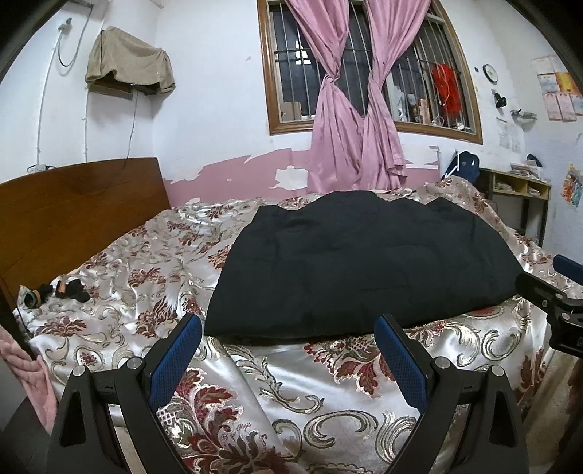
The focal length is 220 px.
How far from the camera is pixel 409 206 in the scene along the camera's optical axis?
0.384 meters

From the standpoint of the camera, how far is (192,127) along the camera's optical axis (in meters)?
1.367

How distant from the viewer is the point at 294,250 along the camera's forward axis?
32.2cm

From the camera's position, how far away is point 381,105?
121.0cm

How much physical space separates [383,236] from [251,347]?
248mm

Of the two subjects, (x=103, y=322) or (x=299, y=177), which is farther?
(x=299, y=177)

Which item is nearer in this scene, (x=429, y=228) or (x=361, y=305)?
(x=361, y=305)

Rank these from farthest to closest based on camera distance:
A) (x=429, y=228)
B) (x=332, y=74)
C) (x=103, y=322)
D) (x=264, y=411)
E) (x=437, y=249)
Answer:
(x=332, y=74) > (x=103, y=322) > (x=429, y=228) > (x=437, y=249) > (x=264, y=411)

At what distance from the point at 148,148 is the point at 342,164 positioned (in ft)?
4.708

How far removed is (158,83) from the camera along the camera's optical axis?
1.102 meters

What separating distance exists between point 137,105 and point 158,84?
0.227 m

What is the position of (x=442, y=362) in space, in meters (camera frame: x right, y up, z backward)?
(0.056, -0.040, -0.061)

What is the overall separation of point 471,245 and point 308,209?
310mm

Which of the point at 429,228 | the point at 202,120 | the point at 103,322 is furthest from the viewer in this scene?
the point at 202,120

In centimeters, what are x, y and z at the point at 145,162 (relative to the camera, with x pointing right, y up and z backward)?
(-99.7, 64.4, -125.2)

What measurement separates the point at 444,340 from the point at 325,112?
4.878 ft

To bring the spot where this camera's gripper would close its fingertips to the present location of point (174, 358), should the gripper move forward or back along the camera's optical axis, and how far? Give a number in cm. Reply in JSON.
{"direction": "back", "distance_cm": 5.5}

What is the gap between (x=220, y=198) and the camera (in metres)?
1.573

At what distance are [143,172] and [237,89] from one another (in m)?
0.879

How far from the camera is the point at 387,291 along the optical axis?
0.837ft

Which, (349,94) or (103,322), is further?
(349,94)

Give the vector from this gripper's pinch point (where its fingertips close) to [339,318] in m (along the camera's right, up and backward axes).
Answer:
(0.062, -0.043, -0.130)

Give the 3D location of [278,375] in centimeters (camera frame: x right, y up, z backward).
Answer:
(-1.2, -15.6, -26.0)

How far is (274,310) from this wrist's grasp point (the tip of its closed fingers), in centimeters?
14.6

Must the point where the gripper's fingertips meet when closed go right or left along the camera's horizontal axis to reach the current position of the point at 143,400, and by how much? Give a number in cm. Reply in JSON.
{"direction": "left", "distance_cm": 4.3}

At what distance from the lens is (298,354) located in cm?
28.6

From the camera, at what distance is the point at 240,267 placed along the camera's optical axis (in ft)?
1.065
